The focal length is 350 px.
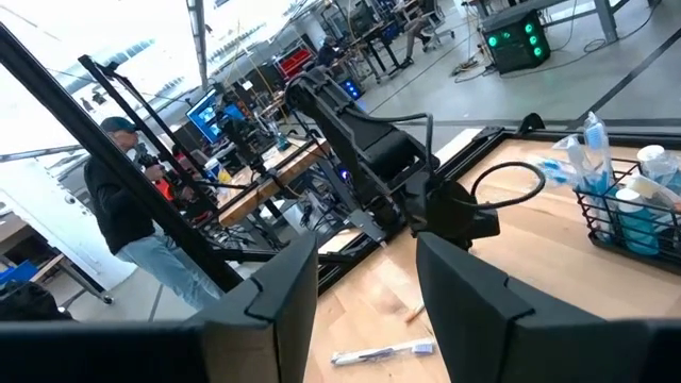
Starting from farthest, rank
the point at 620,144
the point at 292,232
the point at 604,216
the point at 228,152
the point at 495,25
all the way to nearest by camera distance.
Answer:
the point at 495,25, the point at 292,232, the point at 228,152, the point at 620,144, the point at 604,216

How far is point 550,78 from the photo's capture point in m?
2.969

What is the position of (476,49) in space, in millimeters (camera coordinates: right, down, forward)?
(1932, -1964, 4841)

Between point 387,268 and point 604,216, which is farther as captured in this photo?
point 387,268

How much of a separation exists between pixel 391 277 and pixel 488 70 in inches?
158.31

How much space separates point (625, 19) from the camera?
10.019ft

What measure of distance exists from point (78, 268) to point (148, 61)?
3.388 metres

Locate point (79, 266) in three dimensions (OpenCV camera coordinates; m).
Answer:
(-4.017, 1.202, 5.289)

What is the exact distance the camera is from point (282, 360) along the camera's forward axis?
0.063 m

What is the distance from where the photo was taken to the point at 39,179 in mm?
5266

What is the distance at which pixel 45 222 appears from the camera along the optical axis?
5.148 m

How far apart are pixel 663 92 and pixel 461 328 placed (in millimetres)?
2731

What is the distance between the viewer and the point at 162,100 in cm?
472.1

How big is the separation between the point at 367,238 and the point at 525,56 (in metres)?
3.428

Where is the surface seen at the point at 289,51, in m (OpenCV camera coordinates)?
(-0.780, -2.177, 5.465)

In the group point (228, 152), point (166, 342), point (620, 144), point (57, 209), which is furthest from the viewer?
point (57, 209)

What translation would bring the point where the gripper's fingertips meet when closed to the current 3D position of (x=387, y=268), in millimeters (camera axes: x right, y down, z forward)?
(91, 148, 613)

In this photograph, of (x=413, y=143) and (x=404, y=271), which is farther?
(x=404, y=271)

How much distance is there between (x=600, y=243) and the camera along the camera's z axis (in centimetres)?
47.4

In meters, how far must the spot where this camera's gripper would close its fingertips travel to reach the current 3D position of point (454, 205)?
0.337

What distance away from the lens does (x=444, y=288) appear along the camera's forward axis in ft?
0.280

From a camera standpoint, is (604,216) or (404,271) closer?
(604,216)

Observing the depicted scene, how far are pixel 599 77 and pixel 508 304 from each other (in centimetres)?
321.3

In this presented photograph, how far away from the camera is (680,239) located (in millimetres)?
387

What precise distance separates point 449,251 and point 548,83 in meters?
3.457

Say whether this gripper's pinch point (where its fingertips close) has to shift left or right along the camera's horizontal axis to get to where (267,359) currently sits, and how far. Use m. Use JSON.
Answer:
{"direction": "left", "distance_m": 0.022}

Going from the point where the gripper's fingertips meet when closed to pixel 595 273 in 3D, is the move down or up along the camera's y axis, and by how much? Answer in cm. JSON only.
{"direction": "down", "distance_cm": 9.5}
